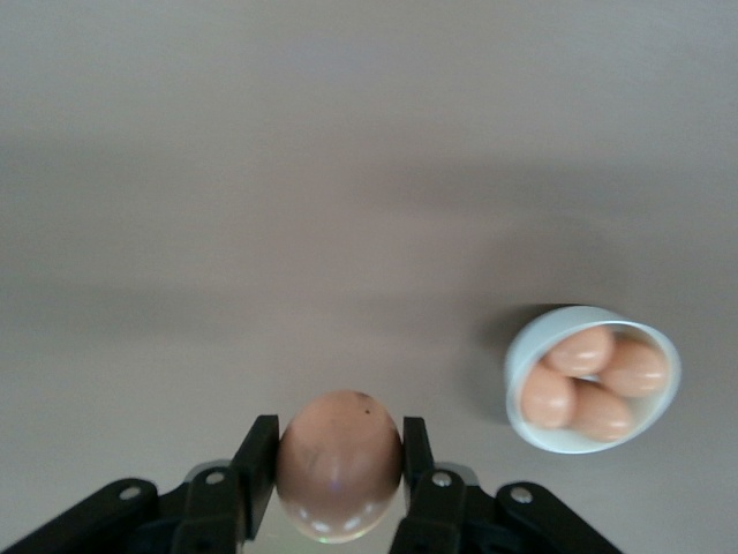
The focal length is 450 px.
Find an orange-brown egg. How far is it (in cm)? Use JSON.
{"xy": [637, 369], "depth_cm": 31.0}
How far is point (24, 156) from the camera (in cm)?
27.4
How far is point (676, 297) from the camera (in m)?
0.335
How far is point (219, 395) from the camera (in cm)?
35.2
